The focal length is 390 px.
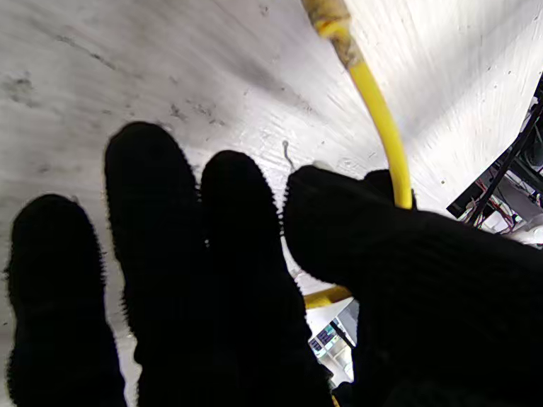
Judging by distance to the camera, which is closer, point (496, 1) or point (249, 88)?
point (249, 88)

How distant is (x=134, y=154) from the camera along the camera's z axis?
0.080 m

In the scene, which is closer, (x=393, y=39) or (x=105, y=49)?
(x=105, y=49)

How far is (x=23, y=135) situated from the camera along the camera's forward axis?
9.7 centimetres

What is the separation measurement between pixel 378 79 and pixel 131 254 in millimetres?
156

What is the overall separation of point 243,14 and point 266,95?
36 mm

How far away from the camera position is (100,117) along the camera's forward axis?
0.107 m

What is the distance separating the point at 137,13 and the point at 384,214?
0.073 m

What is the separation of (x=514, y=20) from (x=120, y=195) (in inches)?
11.31

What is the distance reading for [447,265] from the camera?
56 mm

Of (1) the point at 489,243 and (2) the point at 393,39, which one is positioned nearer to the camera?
(1) the point at 489,243

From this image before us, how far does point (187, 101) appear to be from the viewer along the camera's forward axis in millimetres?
122

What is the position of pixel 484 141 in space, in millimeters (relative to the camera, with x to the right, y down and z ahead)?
(286, -82, 499)

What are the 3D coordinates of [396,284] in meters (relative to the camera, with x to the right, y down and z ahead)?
(0.020, 0.013, 0.060)

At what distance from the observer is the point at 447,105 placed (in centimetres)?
28.8

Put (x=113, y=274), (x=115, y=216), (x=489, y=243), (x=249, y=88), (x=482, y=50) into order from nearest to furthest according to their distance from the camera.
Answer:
(x=489, y=243) → (x=115, y=216) → (x=249, y=88) → (x=113, y=274) → (x=482, y=50)

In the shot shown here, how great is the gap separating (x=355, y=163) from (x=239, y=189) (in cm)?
17.0

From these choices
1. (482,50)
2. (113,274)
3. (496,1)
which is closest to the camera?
(113,274)

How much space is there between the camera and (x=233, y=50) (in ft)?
0.391

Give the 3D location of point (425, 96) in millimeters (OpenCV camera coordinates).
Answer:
(101, -69, 246)

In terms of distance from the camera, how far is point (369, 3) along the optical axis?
14.4 centimetres

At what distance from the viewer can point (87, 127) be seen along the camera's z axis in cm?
10.7

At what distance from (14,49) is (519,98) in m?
0.516
